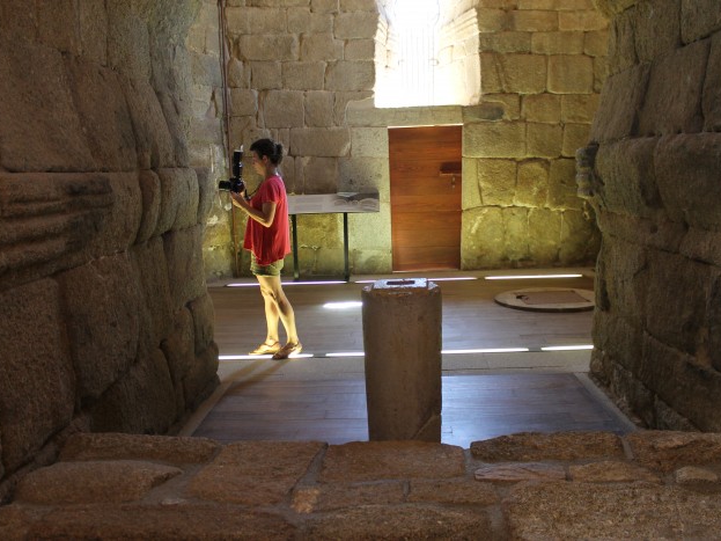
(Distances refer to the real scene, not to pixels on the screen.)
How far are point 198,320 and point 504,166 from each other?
506cm

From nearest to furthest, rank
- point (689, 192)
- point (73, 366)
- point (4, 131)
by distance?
1. point (4, 131)
2. point (73, 366)
3. point (689, 192)

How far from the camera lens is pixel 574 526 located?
58.6 inches

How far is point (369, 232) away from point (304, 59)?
207 centimetres

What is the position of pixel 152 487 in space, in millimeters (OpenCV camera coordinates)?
(-522, 543, 1743)

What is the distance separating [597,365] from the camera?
403 cm

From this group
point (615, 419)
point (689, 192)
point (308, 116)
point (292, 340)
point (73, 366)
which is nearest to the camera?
point (73, 366)

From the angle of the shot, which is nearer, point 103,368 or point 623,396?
point 103,368

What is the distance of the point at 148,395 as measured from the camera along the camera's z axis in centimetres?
296

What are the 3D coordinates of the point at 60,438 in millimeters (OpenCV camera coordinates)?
(-899, 503, 2083)

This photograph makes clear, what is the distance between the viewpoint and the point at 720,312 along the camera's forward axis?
2.57m

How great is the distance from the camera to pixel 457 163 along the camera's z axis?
8032mm

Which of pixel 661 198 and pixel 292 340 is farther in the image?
pixel 292 340

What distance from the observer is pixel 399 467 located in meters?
1.90

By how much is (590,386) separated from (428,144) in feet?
15.1

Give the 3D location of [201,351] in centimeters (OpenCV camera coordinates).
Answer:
(-89, 45, 390)

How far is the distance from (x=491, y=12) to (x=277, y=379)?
5258 mm

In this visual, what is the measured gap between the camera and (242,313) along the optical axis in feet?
20.1

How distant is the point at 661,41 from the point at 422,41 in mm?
5529

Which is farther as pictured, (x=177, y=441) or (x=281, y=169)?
(x=281, y=169)

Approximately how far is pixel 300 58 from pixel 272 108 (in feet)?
2.07

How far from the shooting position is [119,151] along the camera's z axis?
105 inches

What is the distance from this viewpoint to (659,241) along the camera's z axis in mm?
3183
